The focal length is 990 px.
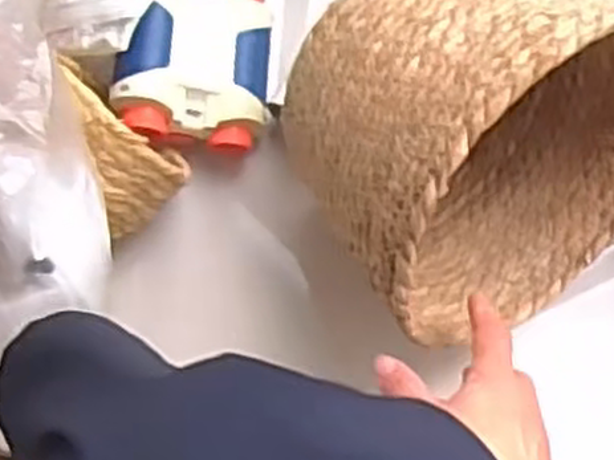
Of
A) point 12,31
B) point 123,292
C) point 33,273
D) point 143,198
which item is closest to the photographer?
point 12,31

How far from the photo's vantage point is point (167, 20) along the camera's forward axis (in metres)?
0.66

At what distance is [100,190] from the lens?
58.4 cm

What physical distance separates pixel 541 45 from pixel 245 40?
257mm

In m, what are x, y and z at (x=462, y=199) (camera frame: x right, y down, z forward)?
(0.104, -0.020, 0.681)

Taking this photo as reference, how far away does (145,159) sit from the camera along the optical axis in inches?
23.90

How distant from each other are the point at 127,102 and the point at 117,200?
7.6 cm

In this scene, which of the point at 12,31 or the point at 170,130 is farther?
the point at 170,130

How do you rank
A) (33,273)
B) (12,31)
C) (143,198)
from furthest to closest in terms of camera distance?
(143,198) > (33,273) > (12,31)

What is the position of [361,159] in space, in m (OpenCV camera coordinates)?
(0.028, -0.038, 0.539)

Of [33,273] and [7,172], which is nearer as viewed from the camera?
[7,172]

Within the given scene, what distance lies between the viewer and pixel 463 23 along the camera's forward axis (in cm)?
52.6

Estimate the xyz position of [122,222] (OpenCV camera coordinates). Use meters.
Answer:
(-0.119, -0.005, 0.628)

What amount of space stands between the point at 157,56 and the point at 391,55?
19.1 centimetres

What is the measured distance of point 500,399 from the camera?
0.50m

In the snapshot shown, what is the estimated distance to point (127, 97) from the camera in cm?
64.9

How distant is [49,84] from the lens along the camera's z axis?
525mm

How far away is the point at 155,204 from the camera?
24.98 inches

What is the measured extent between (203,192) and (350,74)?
186 mm

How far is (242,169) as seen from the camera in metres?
0.70

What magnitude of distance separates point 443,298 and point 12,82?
0.967 feet

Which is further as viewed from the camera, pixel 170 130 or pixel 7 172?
pixel 170 130

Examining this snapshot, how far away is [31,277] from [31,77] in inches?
4.55
